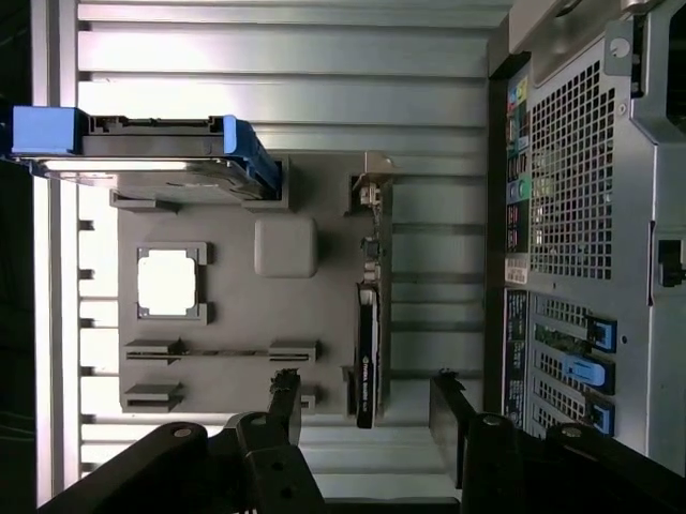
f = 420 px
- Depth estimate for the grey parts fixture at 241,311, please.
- Maybe 0.337 metres.
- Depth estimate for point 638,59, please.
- Maybe 0.188 metres.
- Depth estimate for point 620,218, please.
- Maybe 0.193 metres.
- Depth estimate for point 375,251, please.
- Maybe 0.265 metres.
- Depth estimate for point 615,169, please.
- Maybe 0.197 metres.
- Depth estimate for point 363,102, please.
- Maybe 0.338 metres.
